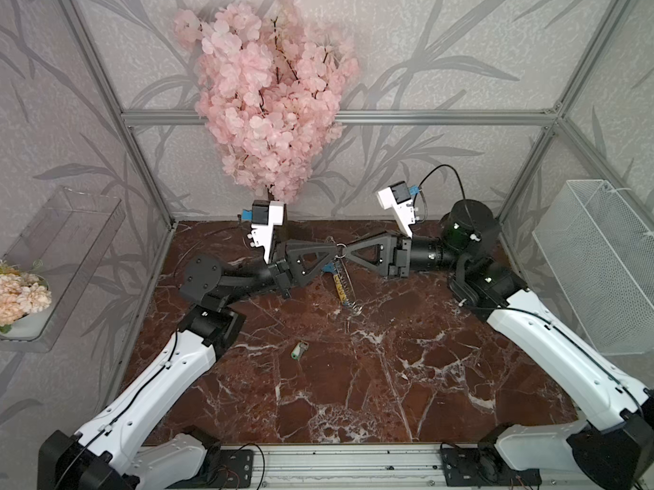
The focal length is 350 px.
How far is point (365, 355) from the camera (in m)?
0.92
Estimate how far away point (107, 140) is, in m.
0.94
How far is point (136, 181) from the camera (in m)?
1.09
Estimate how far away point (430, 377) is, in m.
0.88
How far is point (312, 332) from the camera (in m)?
0.96
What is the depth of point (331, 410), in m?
0.83
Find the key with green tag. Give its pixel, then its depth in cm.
(301, 347), 92.8 cm
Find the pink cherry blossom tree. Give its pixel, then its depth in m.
(270, 107), 0.763 m
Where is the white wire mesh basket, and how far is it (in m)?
(609, 292), 0.791 m
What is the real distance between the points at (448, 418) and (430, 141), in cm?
75.9
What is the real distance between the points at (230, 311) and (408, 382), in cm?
54.2
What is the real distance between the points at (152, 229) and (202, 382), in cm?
57.4
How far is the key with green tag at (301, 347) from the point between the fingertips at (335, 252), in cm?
45.8
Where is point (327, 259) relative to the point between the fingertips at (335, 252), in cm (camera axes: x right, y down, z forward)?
-1.4, 1.2, -0.1
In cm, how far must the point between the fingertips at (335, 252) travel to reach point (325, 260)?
2.0
